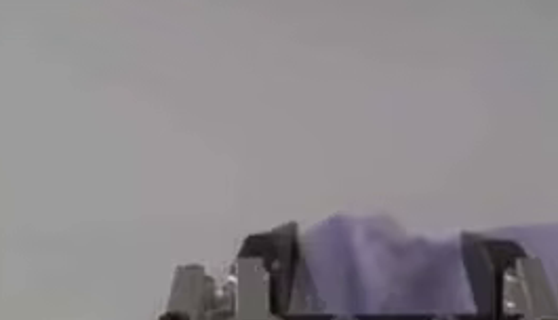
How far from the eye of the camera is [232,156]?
0.28 m

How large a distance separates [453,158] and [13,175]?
0.17m

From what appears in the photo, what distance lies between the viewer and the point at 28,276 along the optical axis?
0.752 feet

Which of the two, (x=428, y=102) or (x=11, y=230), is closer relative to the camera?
(x=11, y=230)

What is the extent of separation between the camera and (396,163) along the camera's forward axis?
280mm

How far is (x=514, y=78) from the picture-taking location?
0.33 meters

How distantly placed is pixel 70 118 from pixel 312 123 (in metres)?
0.10

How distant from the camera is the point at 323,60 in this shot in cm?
32.7

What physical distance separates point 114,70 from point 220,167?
0.07 meters

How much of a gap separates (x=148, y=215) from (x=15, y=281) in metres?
0.05

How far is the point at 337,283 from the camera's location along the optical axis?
0.794ft

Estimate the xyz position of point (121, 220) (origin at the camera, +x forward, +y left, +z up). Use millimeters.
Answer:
(248, 54, -20)

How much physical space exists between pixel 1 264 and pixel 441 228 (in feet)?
0.49

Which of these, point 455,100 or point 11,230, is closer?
point 11,230

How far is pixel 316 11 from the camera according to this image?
1.170 feet

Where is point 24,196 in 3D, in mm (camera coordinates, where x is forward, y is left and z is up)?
(252, 88, -12)

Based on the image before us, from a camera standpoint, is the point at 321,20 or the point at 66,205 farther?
the point at 321,20

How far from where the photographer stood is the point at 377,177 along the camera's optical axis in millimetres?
273

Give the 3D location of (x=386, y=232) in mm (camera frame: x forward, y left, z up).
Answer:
(245, -38, -25)

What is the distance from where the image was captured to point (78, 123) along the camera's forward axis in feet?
0.92

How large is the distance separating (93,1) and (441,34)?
0.580 feet
